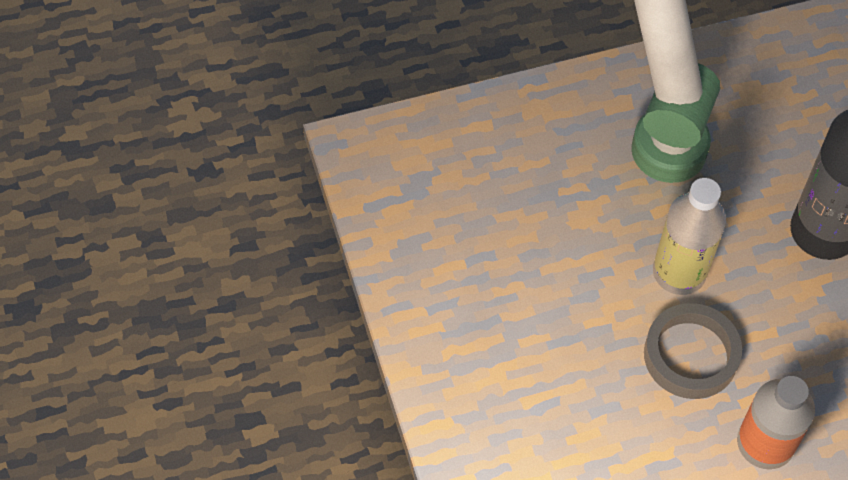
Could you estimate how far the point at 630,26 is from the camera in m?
2.787

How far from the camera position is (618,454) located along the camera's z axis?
1.746m

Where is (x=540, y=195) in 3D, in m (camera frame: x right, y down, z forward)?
(0.129, -0.049, 1.893)

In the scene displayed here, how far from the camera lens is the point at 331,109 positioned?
8.851 feet

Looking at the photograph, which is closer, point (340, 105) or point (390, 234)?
point (390, 234)

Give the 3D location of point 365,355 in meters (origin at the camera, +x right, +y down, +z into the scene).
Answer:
(-0.085, 0.168, 2.493)

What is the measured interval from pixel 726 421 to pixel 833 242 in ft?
0.759

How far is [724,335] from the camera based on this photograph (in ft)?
5.894

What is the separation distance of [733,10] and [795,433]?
128.5 cm

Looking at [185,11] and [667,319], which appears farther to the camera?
[185,11]

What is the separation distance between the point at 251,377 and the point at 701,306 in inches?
34.29

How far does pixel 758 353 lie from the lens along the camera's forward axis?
71.04 inches

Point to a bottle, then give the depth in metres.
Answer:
(776,422), 1.658 metres

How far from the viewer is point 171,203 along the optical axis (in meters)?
2.609

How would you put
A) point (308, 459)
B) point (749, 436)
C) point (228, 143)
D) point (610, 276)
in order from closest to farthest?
point (749, 436) → point (610, 276) → point (308, 459) → point (228, 143)

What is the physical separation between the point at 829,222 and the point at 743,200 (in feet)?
0.411

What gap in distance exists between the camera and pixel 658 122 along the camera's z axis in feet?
5.972

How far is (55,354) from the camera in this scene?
8.148 ft
